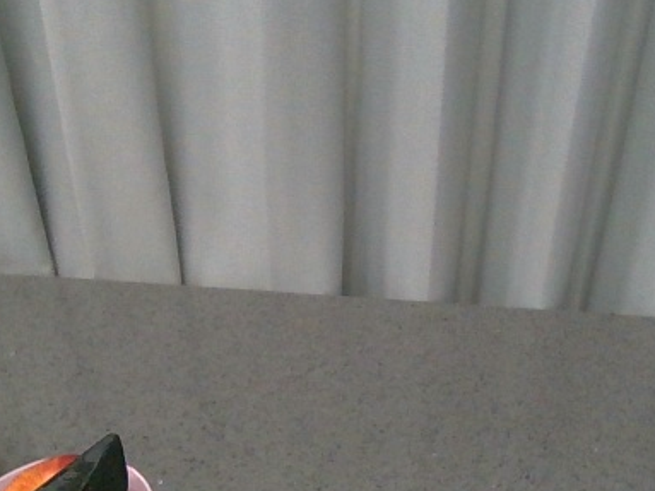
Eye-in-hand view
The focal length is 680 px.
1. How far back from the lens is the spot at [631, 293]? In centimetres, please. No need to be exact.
71 centimetres
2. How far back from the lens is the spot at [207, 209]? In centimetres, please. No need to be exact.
71 centimetres
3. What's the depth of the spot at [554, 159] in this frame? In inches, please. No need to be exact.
26 inches
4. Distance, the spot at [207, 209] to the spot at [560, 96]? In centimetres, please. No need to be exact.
36 centimetres
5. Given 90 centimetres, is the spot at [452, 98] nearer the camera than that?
yes
